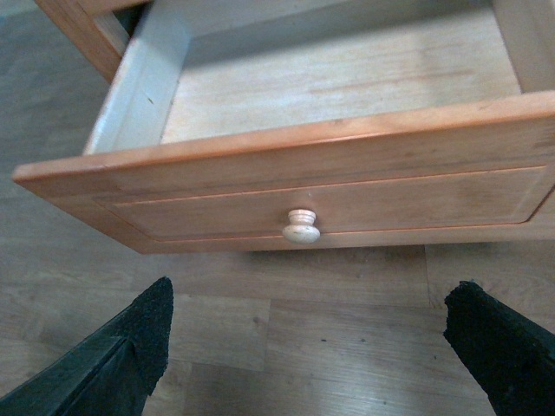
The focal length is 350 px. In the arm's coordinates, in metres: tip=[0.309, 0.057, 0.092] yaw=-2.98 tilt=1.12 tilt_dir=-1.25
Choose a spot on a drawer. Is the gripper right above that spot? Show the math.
Drawer: pixel (395, 119)
Spot straight below the gripper: (384, 399)
Offset right in the picture ≈ 0.040 m
Offset up in the picture ≈ 0.088 m
Picture right, in the arm's axes = (cos(yaw), sin(yaw)) = (cos(-2.98), sin(-2.98)) = (-0.987, -0.161)
Picture up, in the arm's axes = (-sin(yaw), cos(yaw)) = (0.161, -0.987)
Move = offset right * picture right + offset up * picture up = 0.040 * (-0.987, -0.161) + 0.088 * (0.161, -0.987) = (-0.025, -0.093) m
Target = tip + move = (0.309, 0.057) + (-0.025, -0.093) = (0.284, -0.036) m
Length of the move = sqrt((-0.025)^2 + (-0.093)^2) = 0.096 m
Lined up (within 0.02 m)? 0.096 >= 0.02, so no
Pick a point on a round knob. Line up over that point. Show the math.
Round knob: pixel (299, 231)
Spot straight below the gripper: (384, 399)
Offset right in the picture ≈ -0.023 m
Offset up in the picture ≈ 0.072 m
Picture right, in the arm's axes = (cos(yaw), sin(yaw)) = (cos(-2.98), sin(-2.98)) = (-0.987, -0.161)
Picture up, in the arm's axes = (-sin(yaw), cos(yaw)) = (0.161, -0.987)
Move = offset right * picture right + offset up * picture up = -0.023 * (-0.987, -0.161) + 0.072 * (0.161, -0.987) = (0.034, -0.067) m
Target = tip + move = (0.309, 0.057) + (0.034, -0.067) = (0.343, -0.010) m
Length of the move = sqrt(0.034^2 + (-0.067)^2) = 0.075 m
Lined up already (within 0.02 m)? 0.075 >= 0.02, so no
